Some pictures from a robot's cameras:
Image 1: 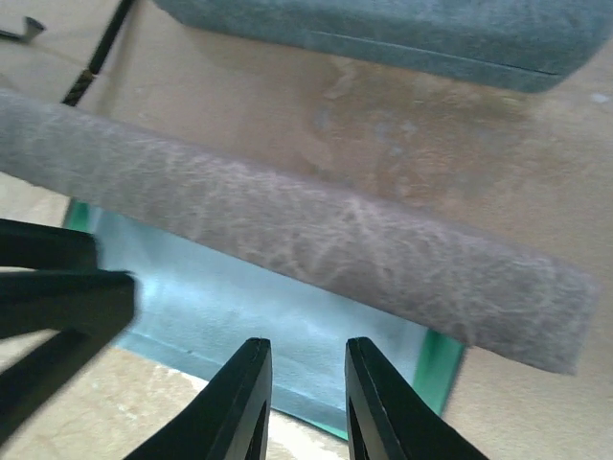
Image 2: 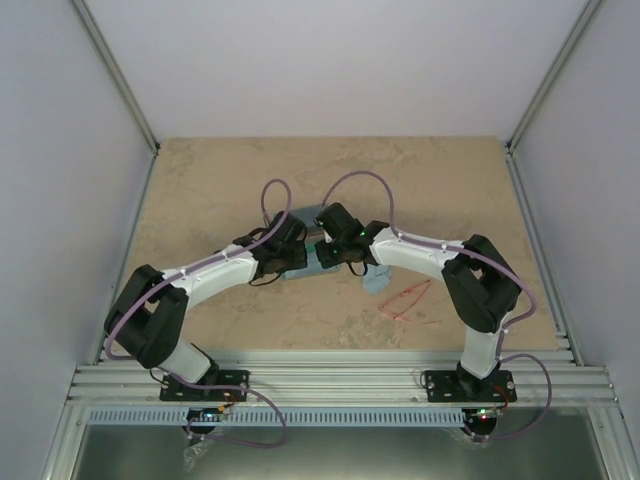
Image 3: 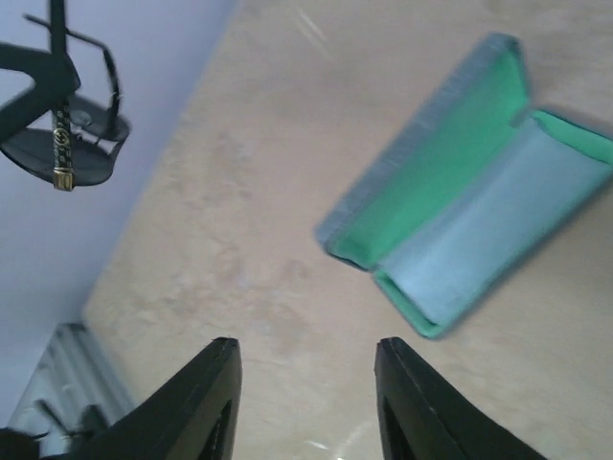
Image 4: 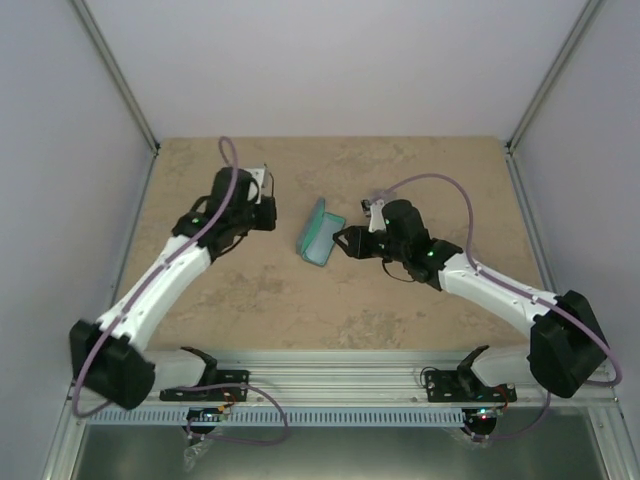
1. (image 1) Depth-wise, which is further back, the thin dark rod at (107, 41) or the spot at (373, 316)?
the thin dark rod at (107, 41)
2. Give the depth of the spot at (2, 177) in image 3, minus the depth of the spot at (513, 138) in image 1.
39.0 cm
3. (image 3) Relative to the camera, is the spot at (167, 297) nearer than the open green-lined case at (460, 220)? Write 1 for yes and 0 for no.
0
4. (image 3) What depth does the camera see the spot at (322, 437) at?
27.5 cm
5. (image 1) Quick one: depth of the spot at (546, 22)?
10.5 cm
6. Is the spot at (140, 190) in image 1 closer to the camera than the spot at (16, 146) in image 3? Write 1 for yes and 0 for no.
1
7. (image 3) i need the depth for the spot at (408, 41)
35.9 cm
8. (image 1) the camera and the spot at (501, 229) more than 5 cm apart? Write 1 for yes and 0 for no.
1
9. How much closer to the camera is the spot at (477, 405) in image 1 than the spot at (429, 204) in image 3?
13.2 cm
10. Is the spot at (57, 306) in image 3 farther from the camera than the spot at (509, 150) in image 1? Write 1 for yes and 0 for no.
1
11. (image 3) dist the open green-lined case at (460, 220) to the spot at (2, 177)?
60.4 cm
